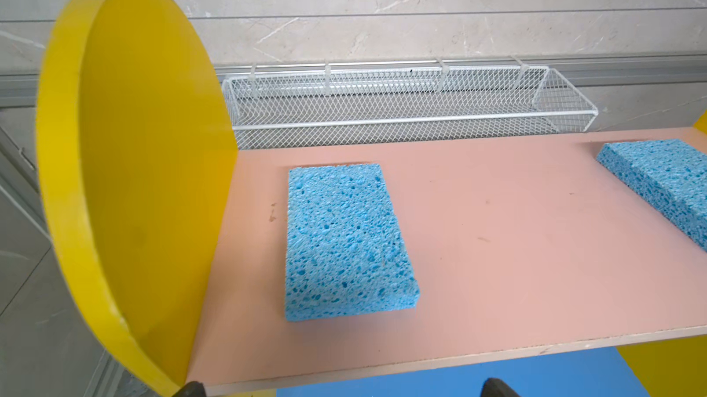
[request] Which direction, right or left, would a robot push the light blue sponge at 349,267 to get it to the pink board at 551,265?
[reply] Right.
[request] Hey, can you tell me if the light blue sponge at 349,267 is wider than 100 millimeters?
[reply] No.
